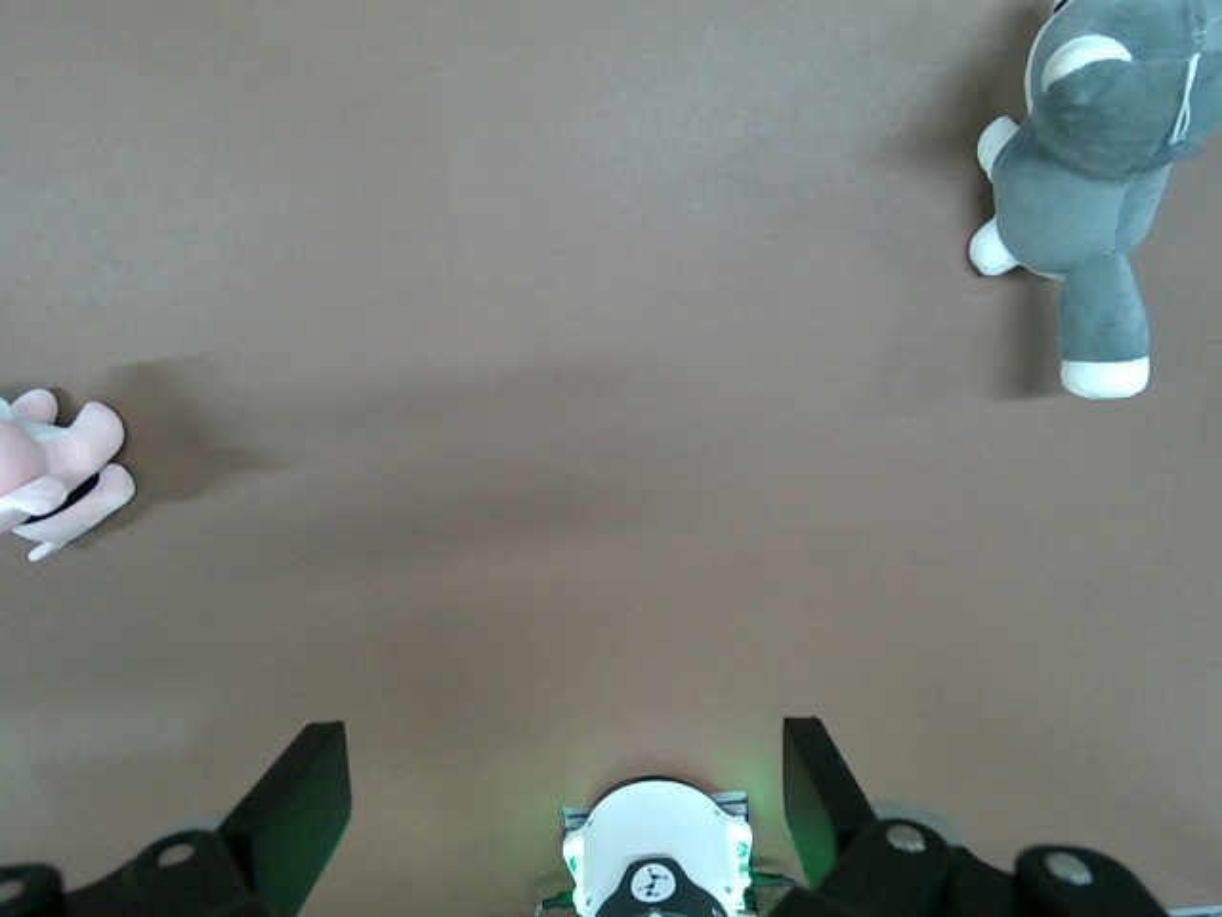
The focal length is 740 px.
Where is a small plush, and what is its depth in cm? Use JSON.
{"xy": [1121, 71], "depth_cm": 39.5}
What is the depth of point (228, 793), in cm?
73.3
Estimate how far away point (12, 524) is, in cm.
52.8
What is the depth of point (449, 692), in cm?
69.4
